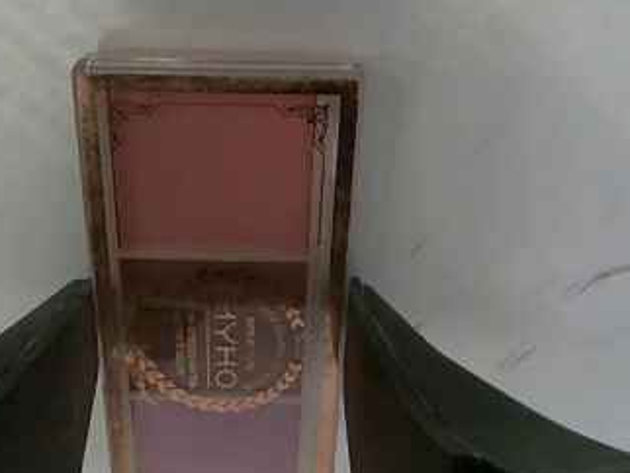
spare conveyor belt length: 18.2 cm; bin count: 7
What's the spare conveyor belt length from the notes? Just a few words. 18.2 cm
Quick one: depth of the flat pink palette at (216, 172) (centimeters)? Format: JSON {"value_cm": 12.7}
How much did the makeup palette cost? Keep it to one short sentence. I can't tell its price from the photo.
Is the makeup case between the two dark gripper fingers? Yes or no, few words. Yes, it's between them.
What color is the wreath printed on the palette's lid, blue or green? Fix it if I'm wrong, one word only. Gold
